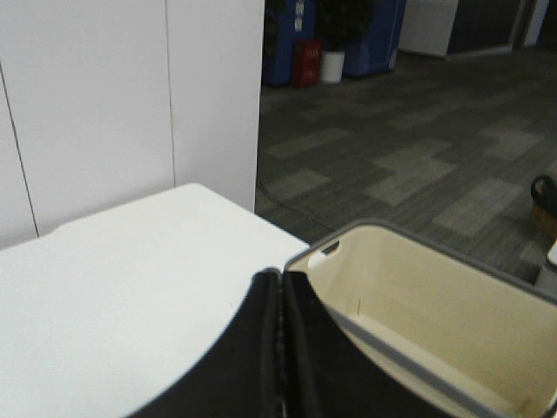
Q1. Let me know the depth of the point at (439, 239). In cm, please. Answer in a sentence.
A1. The range from the camera to the point at (439, 239) is 235.8 cm.

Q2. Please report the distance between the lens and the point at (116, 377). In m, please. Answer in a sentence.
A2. The z-distance from the camera to the point at (116, 377) is 0.687 m.

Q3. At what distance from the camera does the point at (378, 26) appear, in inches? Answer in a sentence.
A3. The z-distance from the camera to the point at (378, 26) is 230.5 in.

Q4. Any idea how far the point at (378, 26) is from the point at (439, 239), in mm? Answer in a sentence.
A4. In the real scene, the point at (378, 26) and the point at (439, 239) are separated by 4313 mm, point to point.

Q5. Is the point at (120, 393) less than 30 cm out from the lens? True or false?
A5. False

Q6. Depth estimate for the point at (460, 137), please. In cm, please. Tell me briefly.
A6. The point at (460, 137) sits 382.1 cm from the camera.

